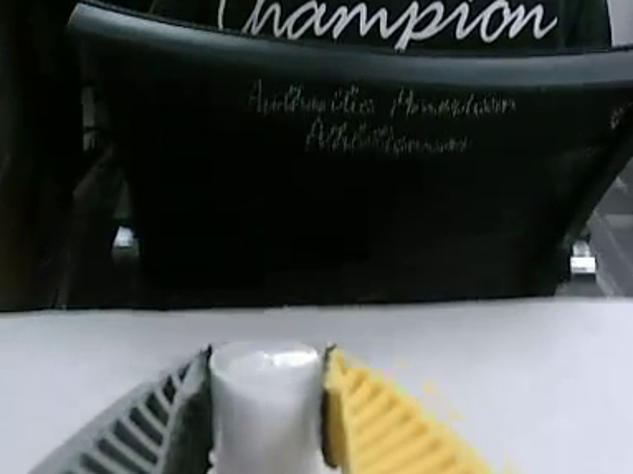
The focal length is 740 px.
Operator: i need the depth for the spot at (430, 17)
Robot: 604 millimetres
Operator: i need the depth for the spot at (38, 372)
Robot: 494 millimetres
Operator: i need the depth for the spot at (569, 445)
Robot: 451 millimetres
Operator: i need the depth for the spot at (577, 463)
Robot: 441 millimetres
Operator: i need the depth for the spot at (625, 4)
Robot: 2084 millimetres
